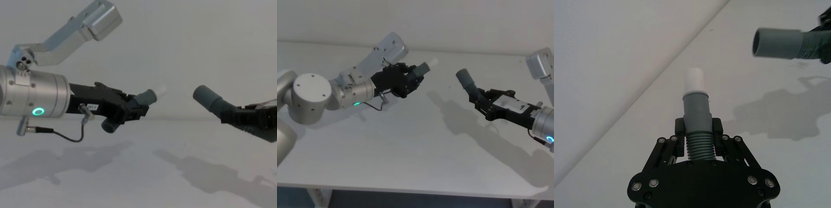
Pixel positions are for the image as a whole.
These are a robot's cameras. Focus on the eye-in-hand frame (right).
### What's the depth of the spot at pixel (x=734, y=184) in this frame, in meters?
From the viewpoint of this photo, the spot at pixel (x=734, y=184) is 0.088 m away.

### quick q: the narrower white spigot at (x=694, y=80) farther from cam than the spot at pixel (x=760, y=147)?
no

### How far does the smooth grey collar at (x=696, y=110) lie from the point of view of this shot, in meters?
Seen from the camera, the smooth grey collar at (x=696, y=110) lies at a depth of 0.150 m.

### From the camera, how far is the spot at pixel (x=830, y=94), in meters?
Measured from the camera, the spot at pixel (x=830, y=94) is 0.250 m away.

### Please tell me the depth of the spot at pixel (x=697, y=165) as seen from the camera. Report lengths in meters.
The camera depth at the spot at pixel (x=697, y=165) is 0.099 m.

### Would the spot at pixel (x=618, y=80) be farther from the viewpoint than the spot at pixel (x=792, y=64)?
yes

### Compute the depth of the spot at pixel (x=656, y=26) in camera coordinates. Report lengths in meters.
The spot at pixel (x=656, y=26) has a depth from the camera of 0.418 m.

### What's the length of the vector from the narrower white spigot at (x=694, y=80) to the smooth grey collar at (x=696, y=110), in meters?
The narrower white spigot at (x=694, y=80) and the smooth grey collar at (x=696, y=110) sit about 0.032 m from each other.

